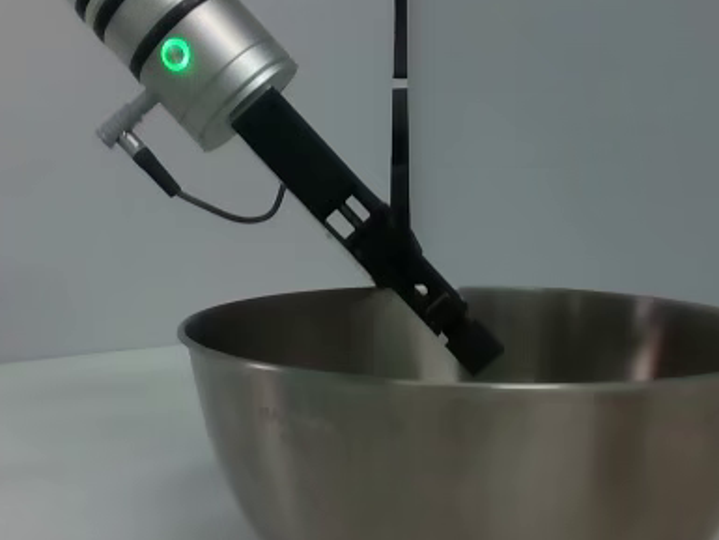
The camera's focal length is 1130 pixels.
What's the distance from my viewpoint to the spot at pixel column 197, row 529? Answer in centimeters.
48.7 centimeters
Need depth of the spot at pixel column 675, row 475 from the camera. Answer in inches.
14.0 inches
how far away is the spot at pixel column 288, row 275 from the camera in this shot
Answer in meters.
0.945 meters
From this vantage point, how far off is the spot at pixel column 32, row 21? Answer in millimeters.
802 millimeters
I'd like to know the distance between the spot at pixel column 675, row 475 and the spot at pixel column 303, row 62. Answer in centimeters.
62.9 centimeters
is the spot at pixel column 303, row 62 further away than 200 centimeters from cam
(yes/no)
No
